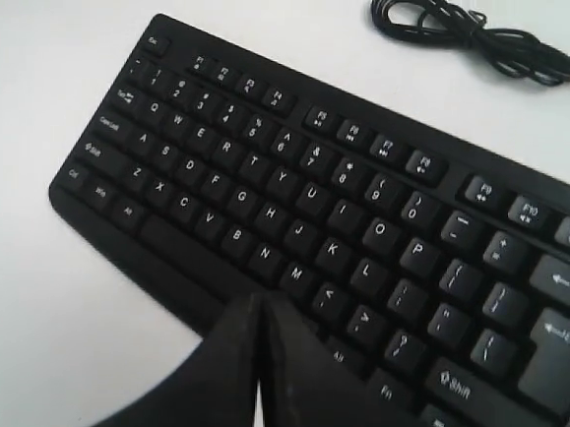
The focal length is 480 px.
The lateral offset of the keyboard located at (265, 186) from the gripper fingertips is 6 mm to the right.
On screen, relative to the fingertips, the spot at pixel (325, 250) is higher.
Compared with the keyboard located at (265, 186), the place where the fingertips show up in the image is lower.
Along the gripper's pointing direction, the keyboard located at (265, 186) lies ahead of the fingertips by 146 mm.
